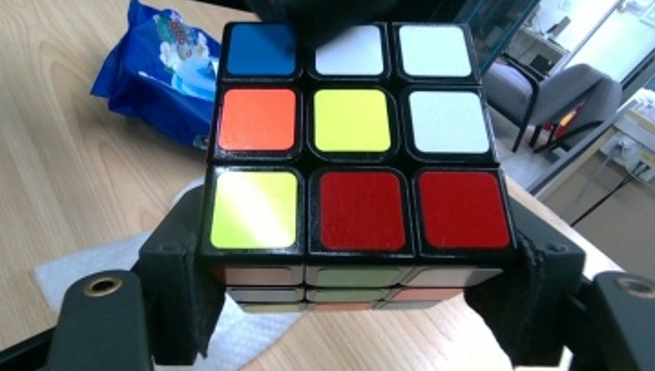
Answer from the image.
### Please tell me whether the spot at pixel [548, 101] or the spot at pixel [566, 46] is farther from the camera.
spot at pixel [566, 46]

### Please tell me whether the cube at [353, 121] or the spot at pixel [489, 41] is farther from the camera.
spot at pixel [489, 41]

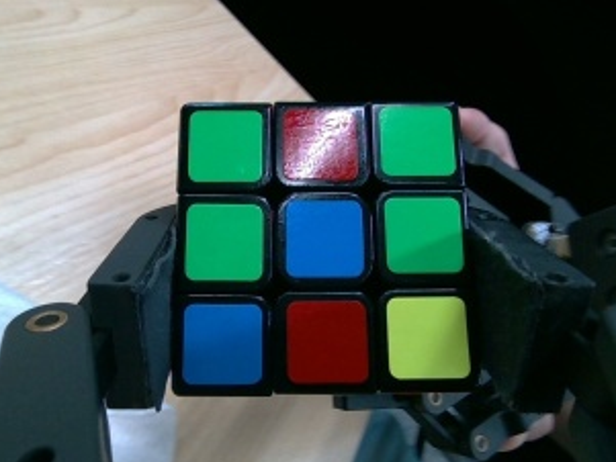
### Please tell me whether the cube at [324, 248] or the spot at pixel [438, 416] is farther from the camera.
spot at pixel [438, 416]

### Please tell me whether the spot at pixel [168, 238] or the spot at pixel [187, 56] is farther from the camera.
spot at pixel [187, 56]

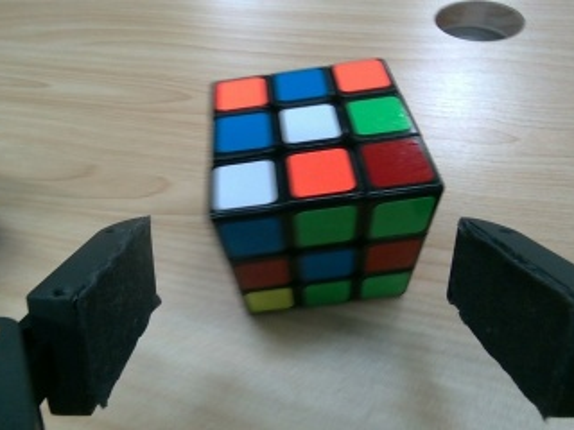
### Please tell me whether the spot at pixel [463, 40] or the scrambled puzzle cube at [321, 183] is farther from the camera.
spot at pixel [463, 40]

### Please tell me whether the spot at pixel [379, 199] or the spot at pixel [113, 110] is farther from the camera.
spot at pixel [113, 110]

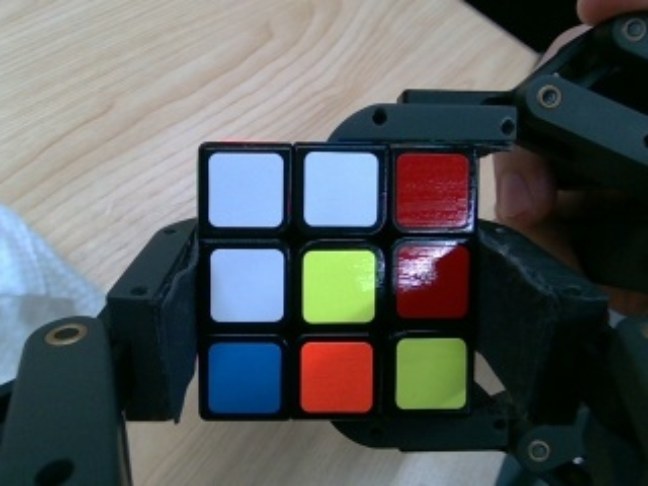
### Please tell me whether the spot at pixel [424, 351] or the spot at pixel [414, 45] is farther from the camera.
spot at pixel [414, 45]

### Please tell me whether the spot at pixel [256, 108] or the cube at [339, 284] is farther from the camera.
spot at pixel [256, 108]

